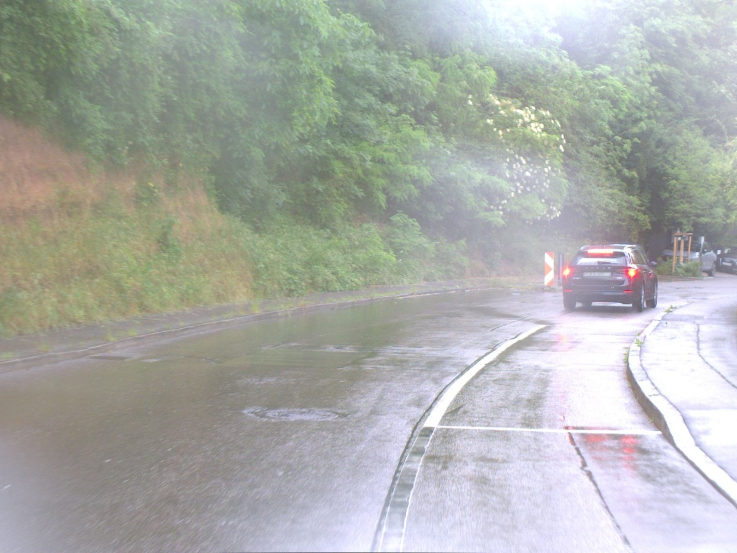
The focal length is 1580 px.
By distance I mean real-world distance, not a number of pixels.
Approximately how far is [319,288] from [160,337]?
47.2ft

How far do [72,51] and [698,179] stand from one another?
4554cm

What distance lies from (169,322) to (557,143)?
28.8 meters

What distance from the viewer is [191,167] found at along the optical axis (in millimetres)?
32757

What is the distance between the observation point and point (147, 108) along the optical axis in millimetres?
29755

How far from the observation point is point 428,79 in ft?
160

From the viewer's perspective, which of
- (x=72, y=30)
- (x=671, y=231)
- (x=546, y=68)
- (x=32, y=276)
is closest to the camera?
(x=32, y=276)

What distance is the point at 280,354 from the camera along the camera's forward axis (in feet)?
116

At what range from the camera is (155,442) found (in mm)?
12087

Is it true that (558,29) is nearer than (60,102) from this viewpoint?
No

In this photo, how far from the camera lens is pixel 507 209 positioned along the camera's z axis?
162 ft

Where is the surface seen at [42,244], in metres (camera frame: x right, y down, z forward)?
(-4.85, -0.47, 23.41)

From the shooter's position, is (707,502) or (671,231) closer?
(707,502)

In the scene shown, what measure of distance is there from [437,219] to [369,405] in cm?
3365

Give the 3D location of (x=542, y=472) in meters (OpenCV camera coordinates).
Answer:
(1.20, 1.34, 10.90)

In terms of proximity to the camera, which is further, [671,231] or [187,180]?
[671,231]

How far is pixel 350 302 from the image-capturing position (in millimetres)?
35073

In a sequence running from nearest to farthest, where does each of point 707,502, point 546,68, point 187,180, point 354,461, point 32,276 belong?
point 707,502 < point 354,461 < point 32,276 < point 187,180 < point 546,68

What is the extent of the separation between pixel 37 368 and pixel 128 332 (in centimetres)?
430

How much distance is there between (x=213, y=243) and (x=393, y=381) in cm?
1480

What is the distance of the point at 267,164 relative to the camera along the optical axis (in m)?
36.3

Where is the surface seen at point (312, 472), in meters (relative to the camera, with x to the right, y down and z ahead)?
(-0.38, 1.31, 10.58)

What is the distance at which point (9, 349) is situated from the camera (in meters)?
17.4
